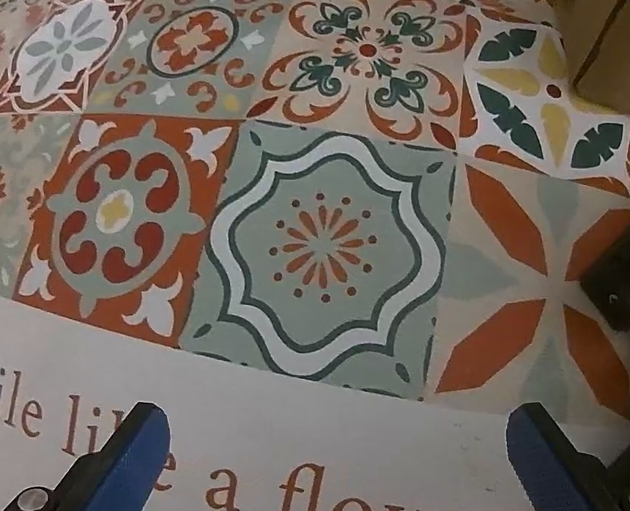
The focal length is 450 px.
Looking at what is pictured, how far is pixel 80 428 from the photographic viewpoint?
6.17 inches

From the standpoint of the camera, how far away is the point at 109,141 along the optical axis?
0.197 m

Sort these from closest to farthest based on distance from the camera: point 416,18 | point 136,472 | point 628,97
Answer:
point 136,472
point 628,97
point 416,18

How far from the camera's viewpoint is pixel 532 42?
196mm

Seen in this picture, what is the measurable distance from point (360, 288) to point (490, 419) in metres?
0.068

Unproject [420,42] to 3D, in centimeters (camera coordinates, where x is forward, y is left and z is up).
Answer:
(19.8, -5.0, 10.5)

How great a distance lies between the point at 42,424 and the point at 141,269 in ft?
0.271

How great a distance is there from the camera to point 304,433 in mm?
150

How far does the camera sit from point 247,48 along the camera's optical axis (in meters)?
0.206

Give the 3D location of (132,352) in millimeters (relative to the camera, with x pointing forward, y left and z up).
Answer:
(165, 72, -37)

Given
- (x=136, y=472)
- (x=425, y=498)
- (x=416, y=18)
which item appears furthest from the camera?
(x=416, y=18)

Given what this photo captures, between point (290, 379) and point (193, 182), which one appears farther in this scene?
point (193, 182)

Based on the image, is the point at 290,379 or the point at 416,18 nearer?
the point at 290,379

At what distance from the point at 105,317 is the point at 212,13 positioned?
16.7cm

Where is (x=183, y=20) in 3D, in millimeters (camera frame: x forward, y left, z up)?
(219, 74, 131)

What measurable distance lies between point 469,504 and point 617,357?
0.082m

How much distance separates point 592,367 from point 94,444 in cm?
20.0

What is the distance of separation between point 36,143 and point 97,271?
9.1 cm

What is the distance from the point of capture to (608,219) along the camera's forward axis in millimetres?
164

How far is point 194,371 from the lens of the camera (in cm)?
16.0

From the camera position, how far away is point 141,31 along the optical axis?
0.720 ft

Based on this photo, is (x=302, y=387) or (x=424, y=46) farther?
(x=424, y=46)

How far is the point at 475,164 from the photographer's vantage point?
0.578 feet
